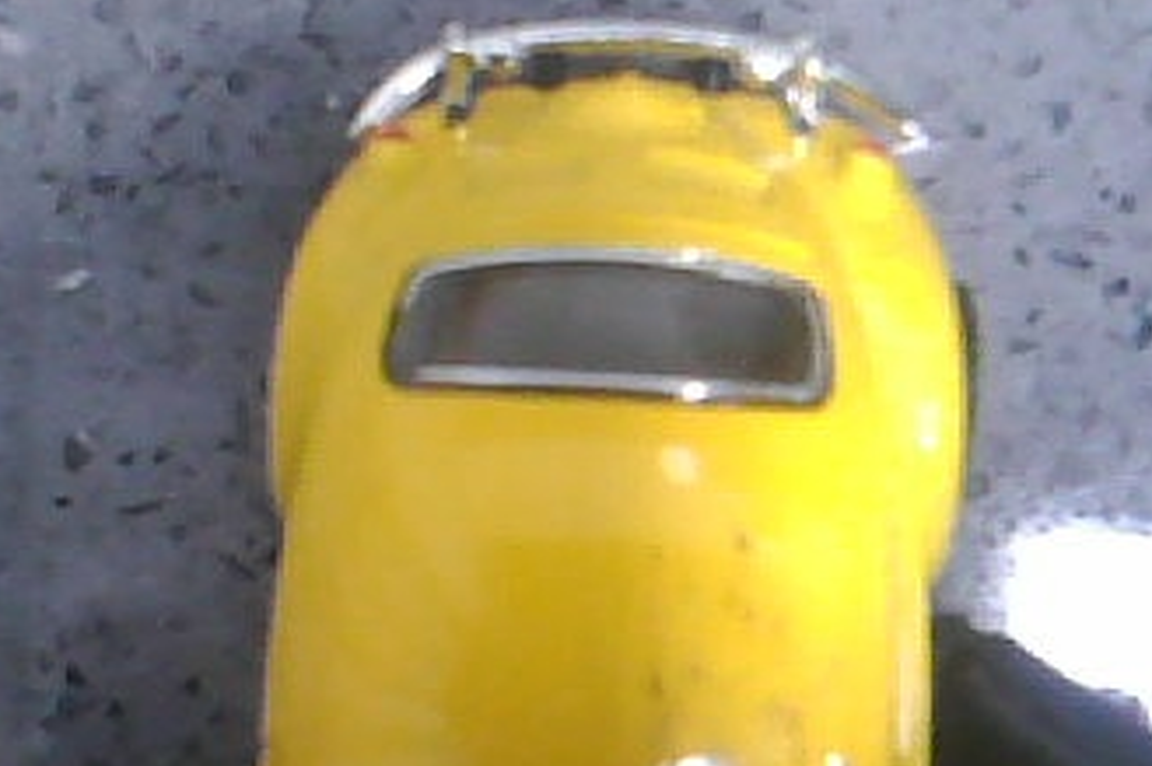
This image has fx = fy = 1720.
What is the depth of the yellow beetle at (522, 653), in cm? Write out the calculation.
True size: about 3.4 cm
Edges: (271, 641), (924, 674)
Size in the image = sqrt((924 - 271)^2 + (674 - 641)^2) = 654 px
Depth = focal length * true size / size in the image = 1720 * 3.4 / 654 = 8.9 cm
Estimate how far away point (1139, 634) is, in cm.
12.0
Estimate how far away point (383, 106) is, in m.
0.120
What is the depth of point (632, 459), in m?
0.088
